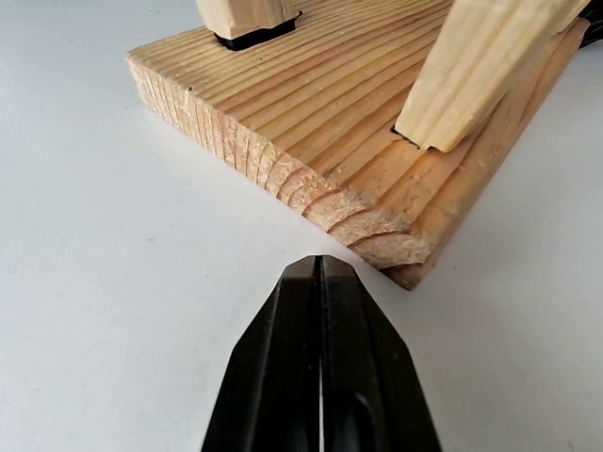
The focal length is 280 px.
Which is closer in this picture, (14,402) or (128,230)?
(14,402)

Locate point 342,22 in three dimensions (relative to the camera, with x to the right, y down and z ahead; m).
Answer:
(0.019, -0.137, 0.176)

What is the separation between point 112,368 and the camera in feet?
0.29

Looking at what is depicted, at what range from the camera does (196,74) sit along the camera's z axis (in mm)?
132

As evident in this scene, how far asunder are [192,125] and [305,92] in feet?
0.18

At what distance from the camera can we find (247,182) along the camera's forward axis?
5.23 inches

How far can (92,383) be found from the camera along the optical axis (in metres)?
0.09

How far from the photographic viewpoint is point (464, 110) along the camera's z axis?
9.4 centimetres

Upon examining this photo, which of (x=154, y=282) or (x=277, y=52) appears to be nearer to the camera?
(x=154, y=282)

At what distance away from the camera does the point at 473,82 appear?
85 millimetres

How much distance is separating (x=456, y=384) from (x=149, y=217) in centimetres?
12.9

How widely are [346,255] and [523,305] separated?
0.07 m

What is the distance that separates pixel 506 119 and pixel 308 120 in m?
0.09

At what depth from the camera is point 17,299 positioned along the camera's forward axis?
0.10 meters

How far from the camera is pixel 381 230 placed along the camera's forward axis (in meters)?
0.10

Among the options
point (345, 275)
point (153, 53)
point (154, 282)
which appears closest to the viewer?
point (345, 275)

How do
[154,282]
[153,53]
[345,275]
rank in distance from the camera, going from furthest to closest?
[153,53], [154,282], [345,275]

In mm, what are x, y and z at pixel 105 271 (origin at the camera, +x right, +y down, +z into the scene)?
(-75, 10, 105)

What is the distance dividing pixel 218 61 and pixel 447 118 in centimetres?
11.2

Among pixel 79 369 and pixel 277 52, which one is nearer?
pixel 79 369

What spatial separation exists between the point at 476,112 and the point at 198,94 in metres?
0.11

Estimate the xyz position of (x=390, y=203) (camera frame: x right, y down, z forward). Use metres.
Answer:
(0.027, -0.014, 0.095)

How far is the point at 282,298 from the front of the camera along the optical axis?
71mm
